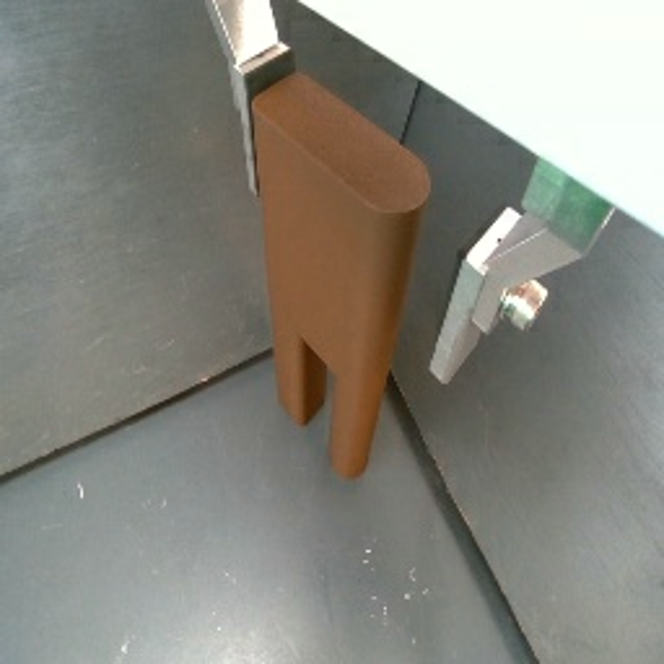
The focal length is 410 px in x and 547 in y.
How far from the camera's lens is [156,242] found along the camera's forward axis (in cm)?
22.9

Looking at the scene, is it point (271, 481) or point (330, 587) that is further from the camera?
point (271, 481)

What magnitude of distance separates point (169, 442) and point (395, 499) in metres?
0.13

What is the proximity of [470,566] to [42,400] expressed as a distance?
0.788 ft

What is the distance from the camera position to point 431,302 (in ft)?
0.80

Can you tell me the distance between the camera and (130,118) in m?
0.22

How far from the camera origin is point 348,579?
209 mm

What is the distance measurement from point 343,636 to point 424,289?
0.15 m

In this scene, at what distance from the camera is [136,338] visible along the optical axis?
0.23 metres

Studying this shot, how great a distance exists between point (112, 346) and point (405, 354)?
17.0cm

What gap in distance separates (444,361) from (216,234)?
0.16 m

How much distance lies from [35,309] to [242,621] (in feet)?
0.53

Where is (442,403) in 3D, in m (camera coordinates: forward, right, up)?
(0.230, 0.067, -0.029)

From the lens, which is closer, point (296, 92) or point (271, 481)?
point (296, 92)

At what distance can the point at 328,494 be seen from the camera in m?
0.23

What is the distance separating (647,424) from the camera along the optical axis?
17.4 cm

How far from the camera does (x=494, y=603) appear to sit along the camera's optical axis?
0.21m

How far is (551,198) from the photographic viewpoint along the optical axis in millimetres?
89

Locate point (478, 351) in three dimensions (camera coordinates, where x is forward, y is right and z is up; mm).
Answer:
(222, 84, -7)

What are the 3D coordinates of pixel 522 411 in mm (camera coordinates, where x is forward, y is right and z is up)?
(204, 100, -29)

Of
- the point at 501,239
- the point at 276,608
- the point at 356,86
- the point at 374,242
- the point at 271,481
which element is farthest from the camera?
the point at 356,86

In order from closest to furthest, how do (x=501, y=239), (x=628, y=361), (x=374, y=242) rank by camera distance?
(x=501, y=239), (x=374, y=242), (x=628, y=361)
